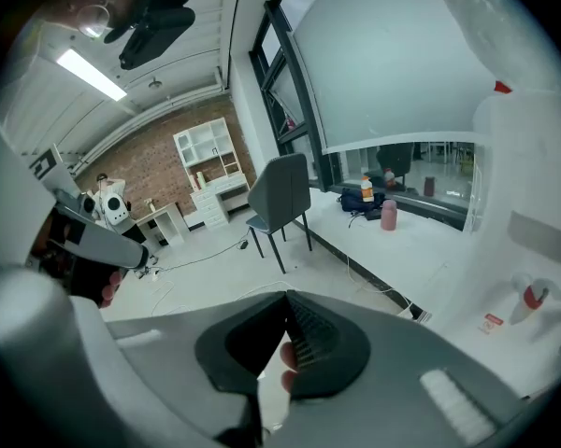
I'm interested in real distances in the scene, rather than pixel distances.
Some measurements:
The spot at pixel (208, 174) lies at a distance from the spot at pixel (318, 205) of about 2.50 meters.
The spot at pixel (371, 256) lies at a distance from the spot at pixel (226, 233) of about 1.98 meters.
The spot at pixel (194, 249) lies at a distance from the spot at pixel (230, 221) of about 0.86 meters.
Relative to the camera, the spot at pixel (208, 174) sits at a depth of 2.62 meters.
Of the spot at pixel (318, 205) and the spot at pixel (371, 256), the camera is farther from the spot at pixel (318, 205).
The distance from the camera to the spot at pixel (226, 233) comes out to 2.13 meters.
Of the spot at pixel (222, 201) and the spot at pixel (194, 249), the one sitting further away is the spot at pixel (222, 201).
